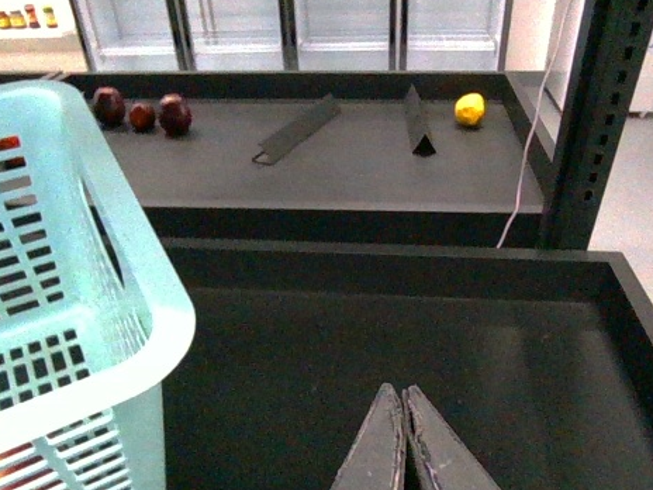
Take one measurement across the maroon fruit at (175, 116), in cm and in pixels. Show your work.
Real size ≈ 9.4 cm
Edge pixels: (175, 95), (175, 135)
Size in pixels = 135 - 95 = 40 px
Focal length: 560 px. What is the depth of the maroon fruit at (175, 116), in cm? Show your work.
Distance from the camera = focal length × real size / size in pixels = 560 × 9.4 / 40 = 131.6 cm
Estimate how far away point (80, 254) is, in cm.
41.7
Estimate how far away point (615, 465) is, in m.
0.564
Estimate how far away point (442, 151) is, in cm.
121.5
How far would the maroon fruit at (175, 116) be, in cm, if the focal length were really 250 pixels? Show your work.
Distance from the camera = focal length × real size / size in pixels = 250 × 9.4 / 40 = 58.8 cm
